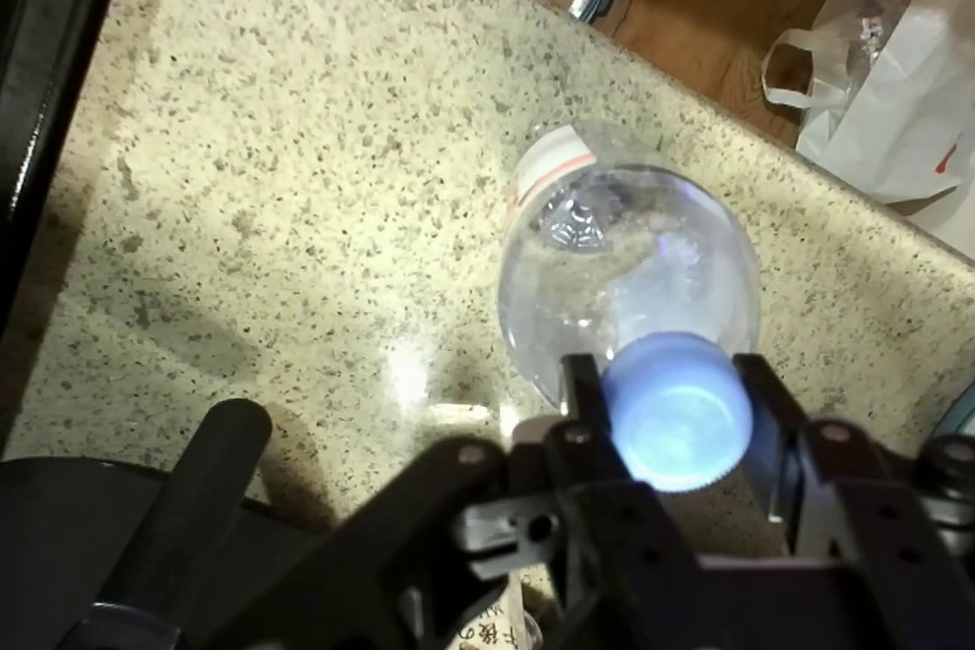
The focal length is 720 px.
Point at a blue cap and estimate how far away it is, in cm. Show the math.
Position in the image: (680, 412)
Endpoints: (663, 332), (694, 488)
Apparent size = sqrt((694 - 663)^2 + (488 - 332)^2) = 159 px
Actual size ≈ 3.4 cm
Distance = focal length * actual size / apparent size = 720 * 3.4 / 159 = 15.4 cm
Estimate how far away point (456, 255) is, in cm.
38.6
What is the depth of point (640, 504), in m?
0.100
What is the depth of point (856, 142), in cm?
103.5
